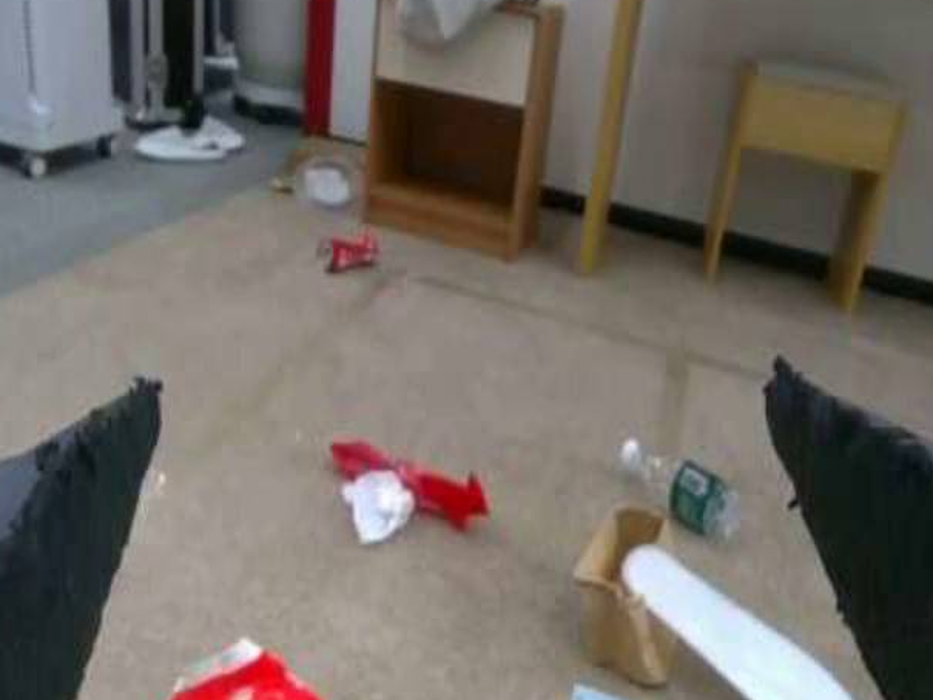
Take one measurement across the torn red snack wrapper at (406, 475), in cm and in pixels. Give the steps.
Physical size ~ 22.2 cm
Edge pixels: (335, 443), (488, 512)
Size in pixels = sqrt((488 - 335)**2 + (512 - 443)**2) = 168 px
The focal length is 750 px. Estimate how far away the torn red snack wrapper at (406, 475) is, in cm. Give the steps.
Distance = focal length * physical size / size in pixels = 750 * 22.2 / 168 = 99.1 cm
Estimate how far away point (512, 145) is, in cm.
194.0
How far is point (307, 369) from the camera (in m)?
1.248
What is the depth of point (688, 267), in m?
1.910
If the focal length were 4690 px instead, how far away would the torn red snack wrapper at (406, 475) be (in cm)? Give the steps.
Distance = focal length * physical size / size in pixels = 4690 * 22.2 / 168 = 619.8 cm
